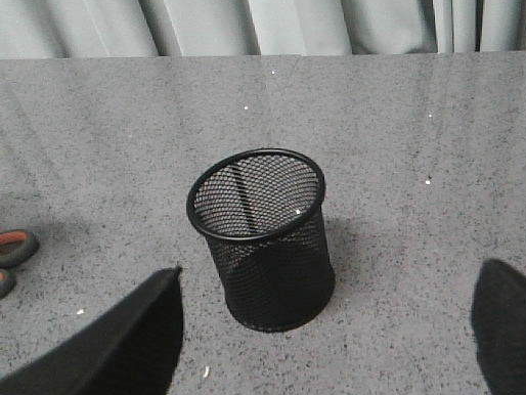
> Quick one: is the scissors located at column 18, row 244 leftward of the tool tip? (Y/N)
Y
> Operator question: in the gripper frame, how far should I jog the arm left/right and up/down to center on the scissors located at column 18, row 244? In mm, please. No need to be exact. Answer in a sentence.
To line the gripper up with the scissors located at column 18, row 244 in its own frame, it should move 267 mm to the left and 147 mm down.
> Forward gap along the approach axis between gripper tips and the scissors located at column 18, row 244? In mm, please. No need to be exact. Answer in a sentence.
Ignoring sideways offset, the scissors located at column 18, row 244 are ahead of the fingertips along the approach axis by 291 mm.
